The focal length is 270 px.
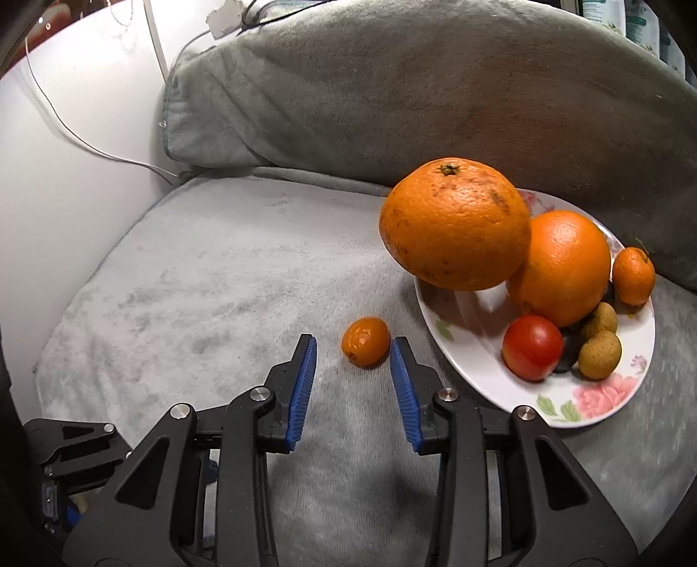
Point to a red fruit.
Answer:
(531, 346)

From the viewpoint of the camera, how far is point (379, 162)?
0.754ft

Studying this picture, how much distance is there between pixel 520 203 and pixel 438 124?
112mm

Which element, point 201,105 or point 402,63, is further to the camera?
point 201,105

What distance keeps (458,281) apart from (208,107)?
372 mm

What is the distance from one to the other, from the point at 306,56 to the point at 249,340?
0.231 metres

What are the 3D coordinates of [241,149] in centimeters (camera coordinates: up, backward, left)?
(16.7, -30.7, 14.5)

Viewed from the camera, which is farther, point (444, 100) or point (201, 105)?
point (201, 105)

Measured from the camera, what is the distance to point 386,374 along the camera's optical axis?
0.453ft

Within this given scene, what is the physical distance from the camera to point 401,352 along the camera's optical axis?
10.5 cm

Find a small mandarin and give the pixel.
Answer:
(634,274)

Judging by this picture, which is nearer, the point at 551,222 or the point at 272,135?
the point at 551,222

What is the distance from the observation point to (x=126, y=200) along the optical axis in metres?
0.298

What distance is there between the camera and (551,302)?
102 mm

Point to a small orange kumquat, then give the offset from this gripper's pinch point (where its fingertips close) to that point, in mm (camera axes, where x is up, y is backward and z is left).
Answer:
(364, 340), offset (3, -6, -6)

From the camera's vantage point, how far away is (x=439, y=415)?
0.235ft

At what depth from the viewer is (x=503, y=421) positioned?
6.7cm

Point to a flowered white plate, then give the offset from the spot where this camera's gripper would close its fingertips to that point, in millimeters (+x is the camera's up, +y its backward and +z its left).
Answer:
(562,410), offset (-25, 47, -96)

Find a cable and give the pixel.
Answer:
(68,129)

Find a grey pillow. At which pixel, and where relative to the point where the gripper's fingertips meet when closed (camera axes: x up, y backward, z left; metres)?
(392, 87), offset (0.178, -0.036, -0.031)

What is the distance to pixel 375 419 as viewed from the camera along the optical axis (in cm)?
12.2

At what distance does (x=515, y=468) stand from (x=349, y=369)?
105 millimetres

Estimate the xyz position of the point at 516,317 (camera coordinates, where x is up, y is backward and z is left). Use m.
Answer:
(-0.026, -0.143, -0.103)
